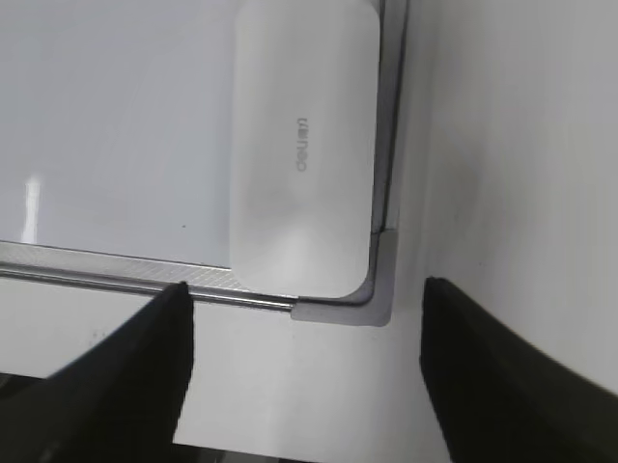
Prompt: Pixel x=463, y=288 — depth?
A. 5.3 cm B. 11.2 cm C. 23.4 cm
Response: C

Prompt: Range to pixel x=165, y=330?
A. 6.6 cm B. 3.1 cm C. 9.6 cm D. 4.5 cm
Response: C

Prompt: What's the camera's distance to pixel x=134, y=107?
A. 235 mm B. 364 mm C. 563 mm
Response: A

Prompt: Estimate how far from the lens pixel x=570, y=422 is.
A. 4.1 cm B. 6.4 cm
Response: B

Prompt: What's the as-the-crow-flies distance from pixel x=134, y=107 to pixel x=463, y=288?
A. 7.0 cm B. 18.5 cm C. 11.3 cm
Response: B

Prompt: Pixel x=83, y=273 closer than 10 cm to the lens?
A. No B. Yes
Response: A

